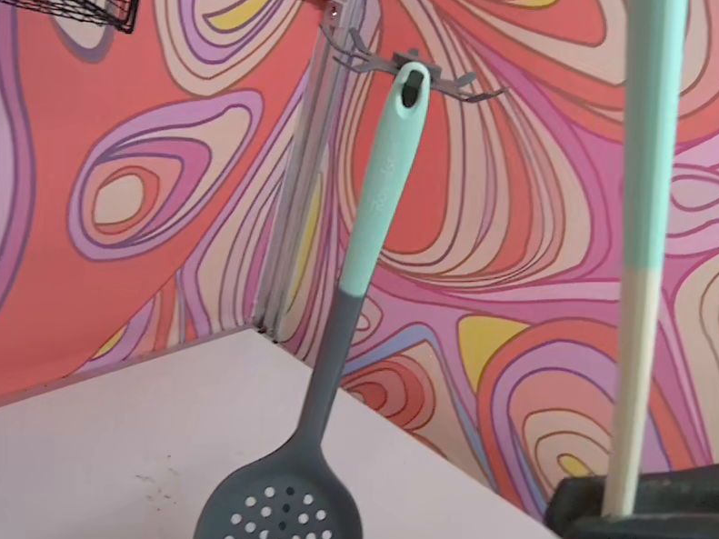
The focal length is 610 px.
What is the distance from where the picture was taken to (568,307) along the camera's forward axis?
0.706 meters

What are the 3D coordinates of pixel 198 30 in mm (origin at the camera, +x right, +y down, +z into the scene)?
(-169, -238, 701)

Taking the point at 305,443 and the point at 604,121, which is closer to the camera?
the point at 305,443

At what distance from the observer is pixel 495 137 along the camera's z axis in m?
0.742

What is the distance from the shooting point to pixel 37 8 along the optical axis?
515mm

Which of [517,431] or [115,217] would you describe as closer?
[115,217]

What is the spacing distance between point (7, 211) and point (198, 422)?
0.269 metres

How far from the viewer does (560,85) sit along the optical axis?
690 mm

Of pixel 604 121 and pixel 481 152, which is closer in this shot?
pixel 604 121

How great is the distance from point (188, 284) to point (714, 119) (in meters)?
0.639

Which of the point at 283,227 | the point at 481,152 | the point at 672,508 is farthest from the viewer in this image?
the point at 283,227

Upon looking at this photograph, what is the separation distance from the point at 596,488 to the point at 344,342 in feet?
0.680

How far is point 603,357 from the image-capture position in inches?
27.03

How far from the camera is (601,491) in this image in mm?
168

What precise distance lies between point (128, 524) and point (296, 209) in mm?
479

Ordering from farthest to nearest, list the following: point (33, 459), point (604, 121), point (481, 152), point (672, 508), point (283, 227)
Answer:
point (283, 227) > point (481, 152) > point (604, 121) > point (33, 459) > point (672, 508)

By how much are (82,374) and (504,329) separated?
1.665 feet

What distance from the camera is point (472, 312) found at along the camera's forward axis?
0.782 m

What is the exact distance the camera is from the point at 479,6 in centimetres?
74.0

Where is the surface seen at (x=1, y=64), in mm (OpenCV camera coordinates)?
(-300, -159, 561)

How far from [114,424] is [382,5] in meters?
0.572

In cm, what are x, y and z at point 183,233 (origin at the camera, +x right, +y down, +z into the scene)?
(-21.5, -3.9, 78.6)

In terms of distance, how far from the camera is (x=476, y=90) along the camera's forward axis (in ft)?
2.463
